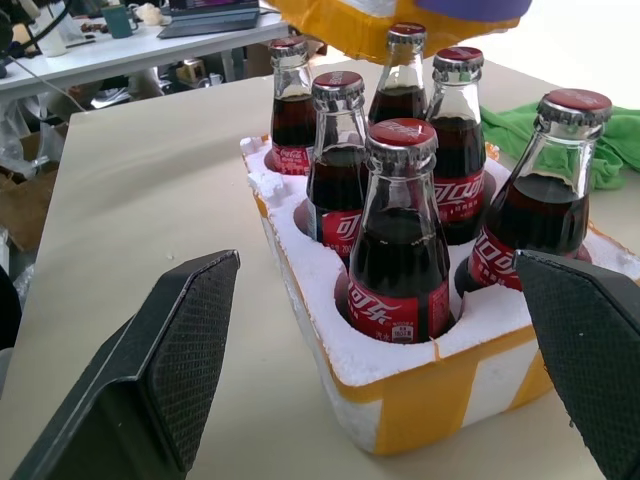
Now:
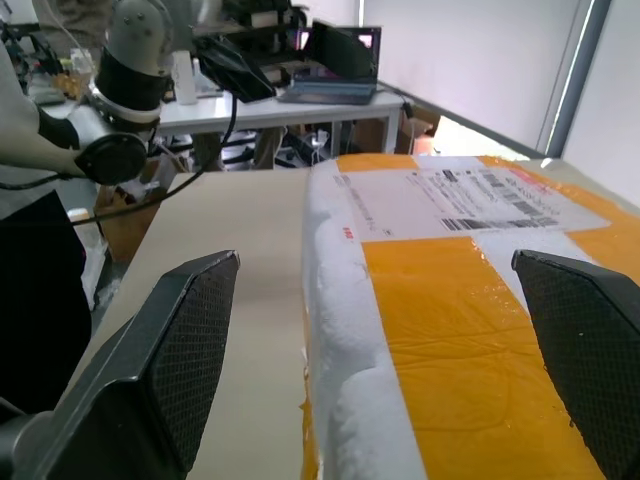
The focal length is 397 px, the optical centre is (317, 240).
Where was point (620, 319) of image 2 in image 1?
on the gripper
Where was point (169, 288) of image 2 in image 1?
on the gripper
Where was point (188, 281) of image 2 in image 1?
on the gripper
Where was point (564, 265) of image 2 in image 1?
on the gripper
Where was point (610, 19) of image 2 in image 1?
out of view
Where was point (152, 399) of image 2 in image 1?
on the gripper
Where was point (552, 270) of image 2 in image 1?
on the gripper
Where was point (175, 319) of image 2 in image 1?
on the gripper
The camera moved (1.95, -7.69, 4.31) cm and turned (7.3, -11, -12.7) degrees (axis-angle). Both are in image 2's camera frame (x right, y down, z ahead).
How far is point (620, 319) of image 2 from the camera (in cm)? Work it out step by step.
Match in image 1: it moves with the camera, so can't triangulate
Depth: about 6.6 cm
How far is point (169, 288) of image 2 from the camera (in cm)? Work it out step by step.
Match in image 1: it moves with the camera, so can't triangulate
Depth: about 7.4 cm
